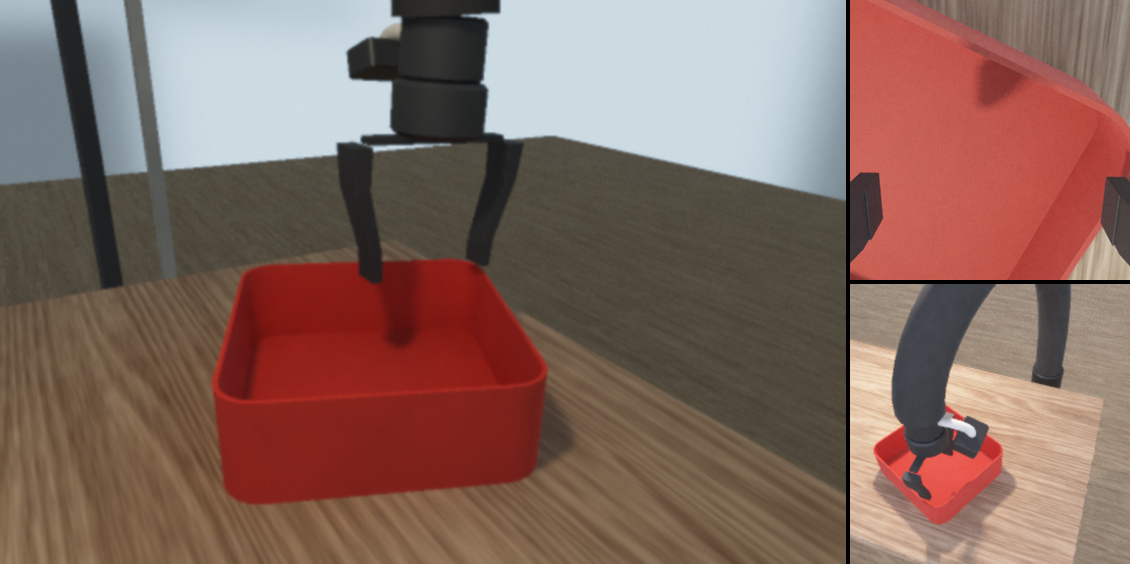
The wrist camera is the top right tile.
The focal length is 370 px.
Q1. What distance separates the bin at column 952, row 144 from the camera? (Unit: inches)
A1. 9.1 inches

Q2. Next: the point at column 1047, row 89 or the point at column 1115, row 264, which is closer to the camera?
A2. The point at column 1047, row 89

Q3. How far away does the point at column 956, row 139 sit from the point where this was shot? (Unit: inches)
A3. 9.1 inches

Q4. How far does the point at column 1099, row 250 lie from the point of view of this shot? (Unit: inches)
A4. 10.0 inches

Q5. Need the farther of the point at column 973, row 159 and the point at column 990, row 43 from the camera.
A5. The point at column 973, row 159

Q6. Is it more than 4.7 inches from the camera to the point at column 873, row 154? (yes/no)
A6. Yes

